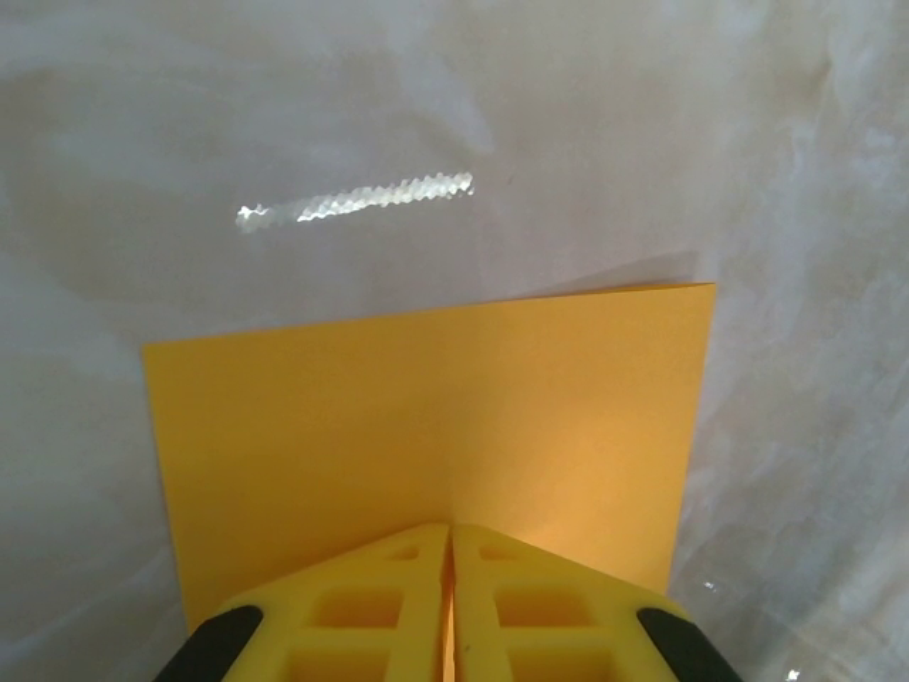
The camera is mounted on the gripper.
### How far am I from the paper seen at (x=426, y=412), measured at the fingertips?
approx 3 cm

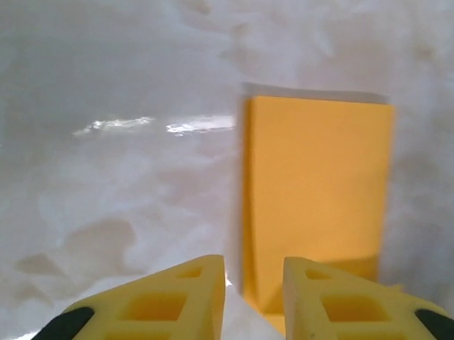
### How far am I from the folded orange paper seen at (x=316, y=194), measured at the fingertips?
approx 10 cm

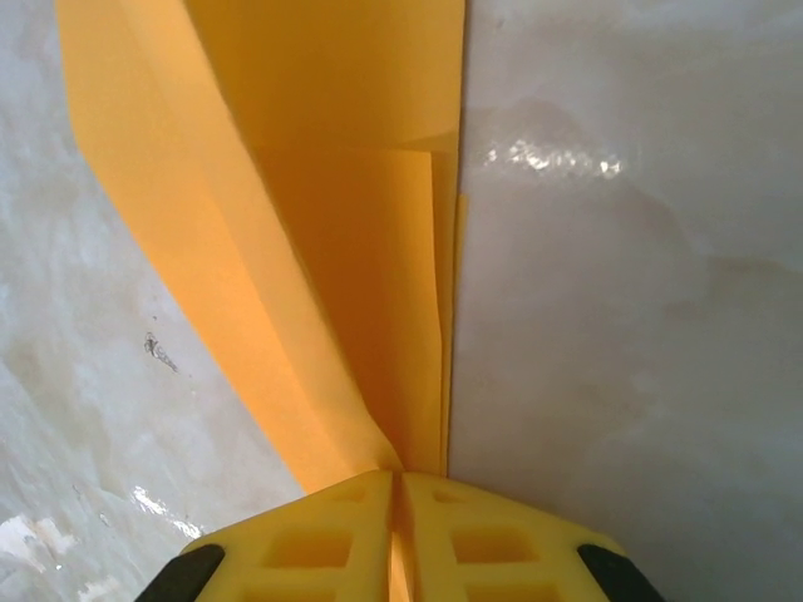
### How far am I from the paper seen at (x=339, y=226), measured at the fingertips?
approx 5 cm

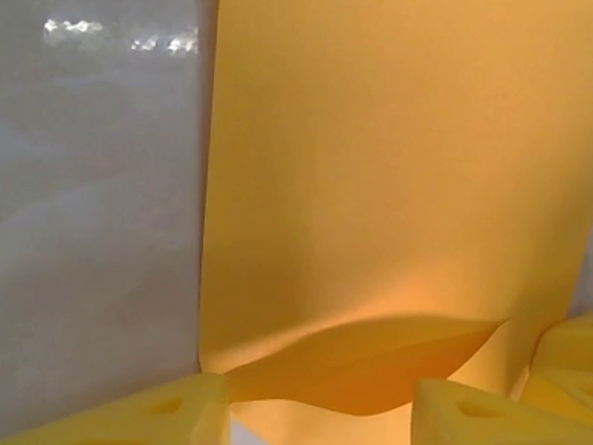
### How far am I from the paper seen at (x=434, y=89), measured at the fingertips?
approx 6 cm

